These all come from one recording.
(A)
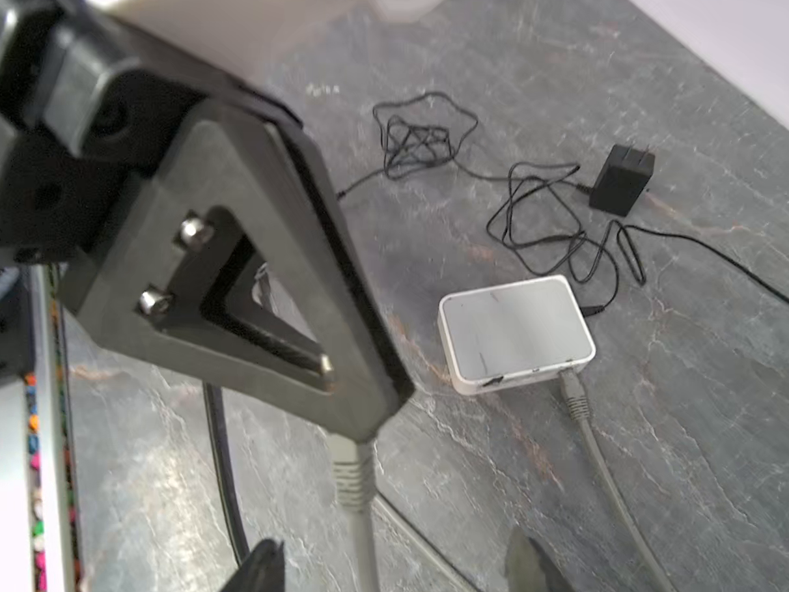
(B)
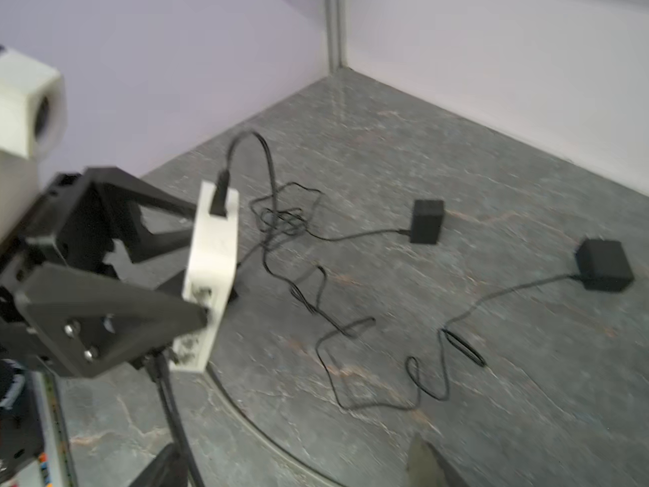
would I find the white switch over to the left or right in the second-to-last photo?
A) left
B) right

B) right

